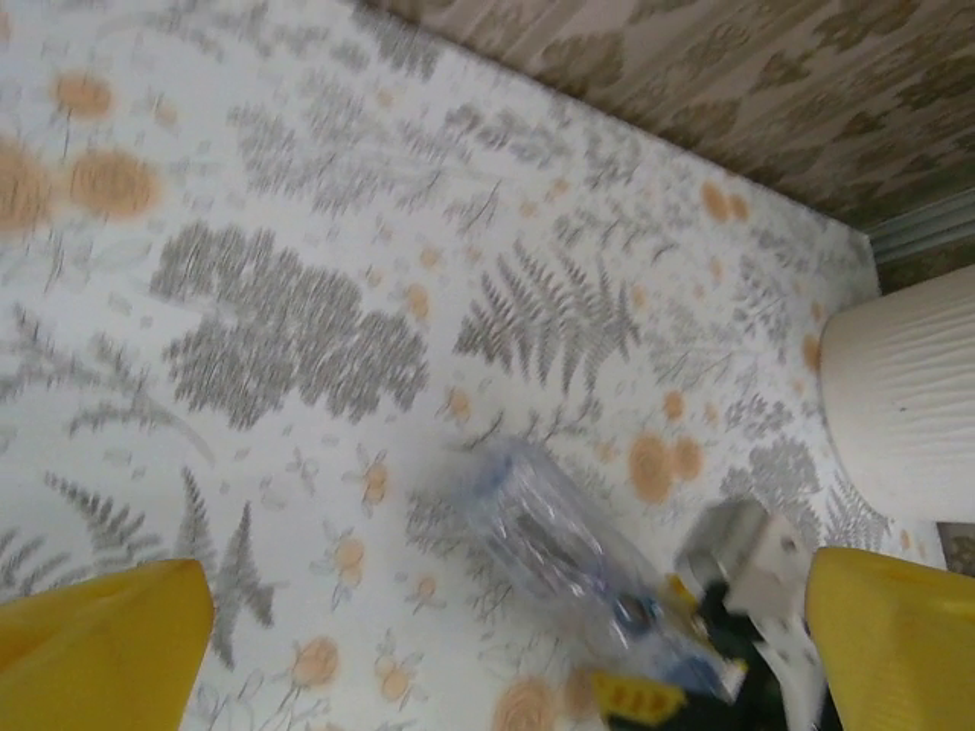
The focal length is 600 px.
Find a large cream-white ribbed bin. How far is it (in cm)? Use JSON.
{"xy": [907, 396], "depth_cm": 49.8}
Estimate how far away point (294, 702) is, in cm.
23.6
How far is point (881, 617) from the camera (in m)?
0.075
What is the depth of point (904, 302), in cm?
53.7
